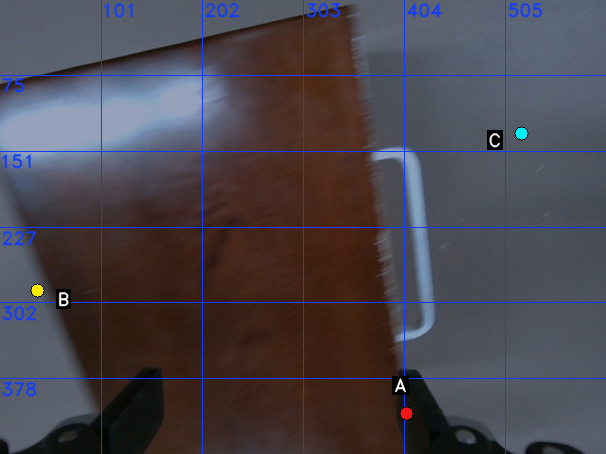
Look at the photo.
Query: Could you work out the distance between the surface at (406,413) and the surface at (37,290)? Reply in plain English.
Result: Estimated: 0.577 m.
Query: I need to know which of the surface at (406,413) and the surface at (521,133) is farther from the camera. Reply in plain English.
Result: The surface at (521,133) sits farther back.
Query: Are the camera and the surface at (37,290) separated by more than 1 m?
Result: Nope
